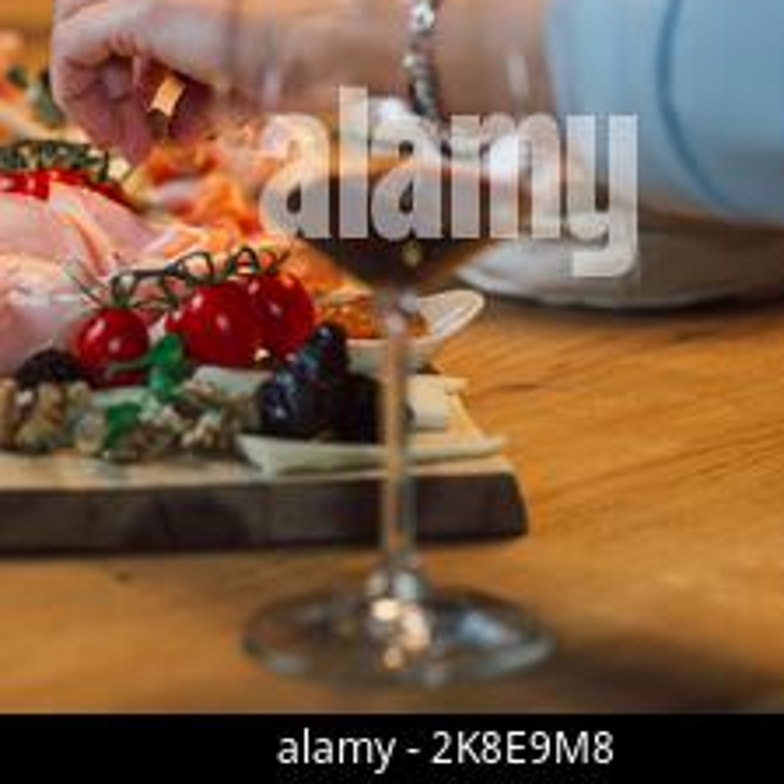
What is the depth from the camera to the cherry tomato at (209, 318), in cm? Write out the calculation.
Edge pixels: (168, 325), (261, 325)
True size across the line of sight ≈ 2.7 cm
Size in pixels = 261 - 168 = 93 px
Focal length ≈ 4270 px
Distance from the camera = focal length × true size / size in pixels = 4270 × 2.7 / 93 = 124.0 cm
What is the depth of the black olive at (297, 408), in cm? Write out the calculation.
Edge pixels: (253, 405), (332, 405)
True size across the line of sight ≈ 2.2 cm
Size in pixels = 332 - 253 = 79 px
Distance from the camera = focal length × true size / size in pixels = 4270 × 2.2 / 79 = 118.9 cm
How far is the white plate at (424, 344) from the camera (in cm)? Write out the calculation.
Edge pixels: (359, 371), (481, 294)
True size across the line of sight ≈ 4.3 cm
Size in pixels = √((481 - 359)² + (371 - 294)²) = 144 px
Distance from the camera = focal length × true size / size in pixels = 4270 × 4.3 / 144 = 127.5 cm
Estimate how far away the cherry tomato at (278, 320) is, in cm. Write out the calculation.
Edge pixels: (264, 271), (285, 358)
True size across the line of sight ≈ 2.6 cm
Size in pixels = √((285 - 264)² + (358 - 271)²) = 89 px
Distance from the camera = focal length × true size / size in pixels = 4270 × 2.6 / 89 = 124.7 cm
